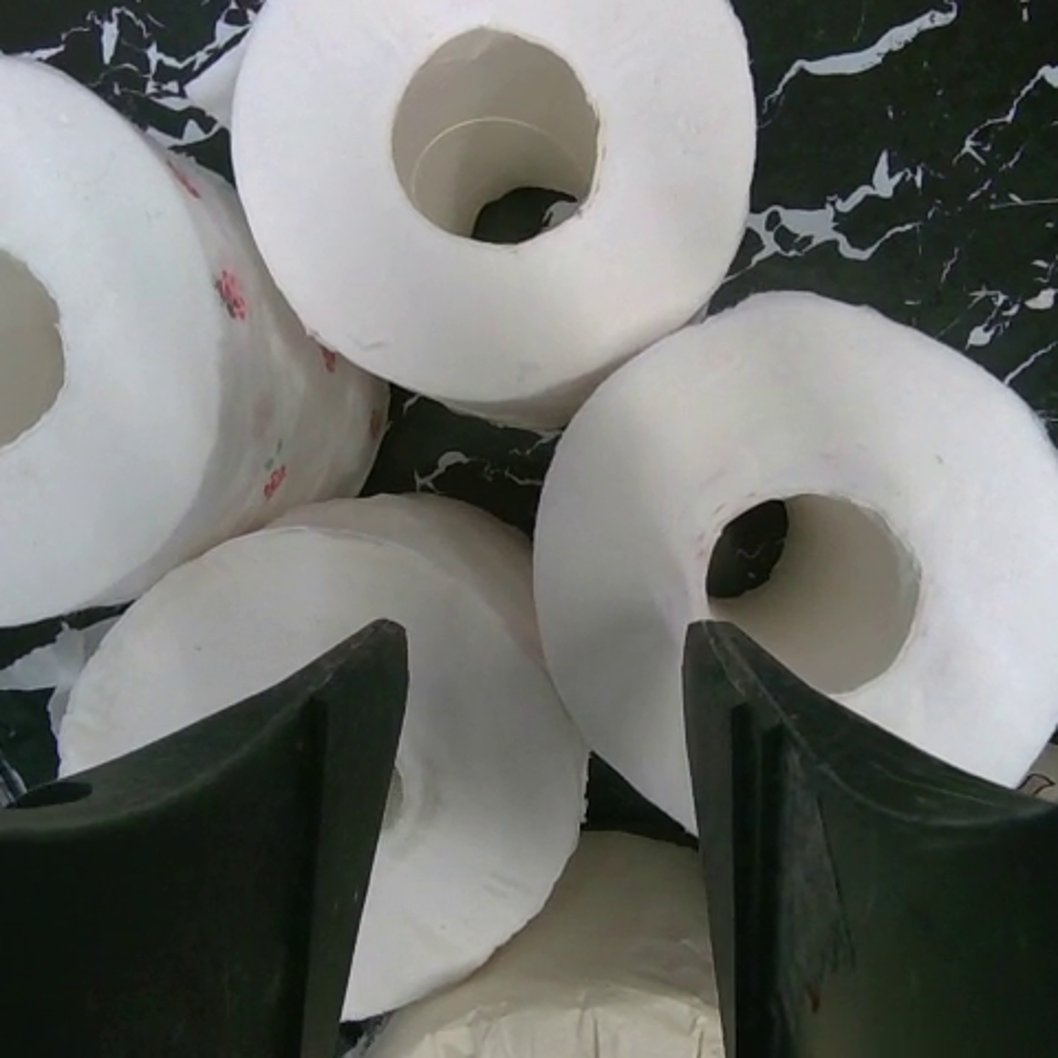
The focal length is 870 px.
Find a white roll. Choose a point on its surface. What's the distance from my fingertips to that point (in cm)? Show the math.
Where the fingertips would meet: at (542, 634), depth ≈ 14.9 cm
White roll: at (435, 104), depth ≈ 18.4 cm
Ahead = object depth - fingertip depth = 18.4 - 14.9 = 3.5 cm
Right of the fingertips ≈ -2.5 cm
Down from the fingertips ≈ -10.9 cm
Total distance = √(ahead² + right² + down²) = √(3.5² + (-2.5)² + (-10.9)²) = 11.7 cm
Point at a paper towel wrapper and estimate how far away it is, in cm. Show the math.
Pixel: (111, 402)
Edge pixels: (135, 128), (135, 594)
Size in the image = 594 - 128 = 466 px
Real size ≈ 8.8 cm
Depth = focal length × real size / size in the image = 870 × 8.8 / 466 = 16.4 cm
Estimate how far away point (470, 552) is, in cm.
20.8
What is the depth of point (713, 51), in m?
0.167
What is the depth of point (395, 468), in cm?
27.7
